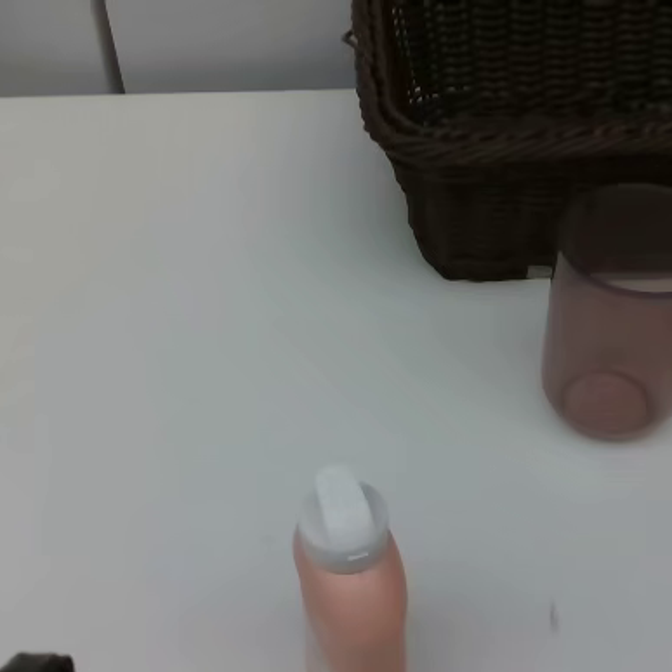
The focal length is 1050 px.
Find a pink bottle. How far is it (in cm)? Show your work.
Location: (353, 627)
Edges: (305, 610), (407, 599)
Apparent size = √((407 − 305)² + (610 − 599)²) = 103 px
Real size ≈ 3.3 cm
Depth = focal length × real size ÷ apparent size = 1050 × 3.3 ÷ 103 = 33.6 cm
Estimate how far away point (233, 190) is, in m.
0.593
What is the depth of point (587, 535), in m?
0.440
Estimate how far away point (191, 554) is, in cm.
43.7
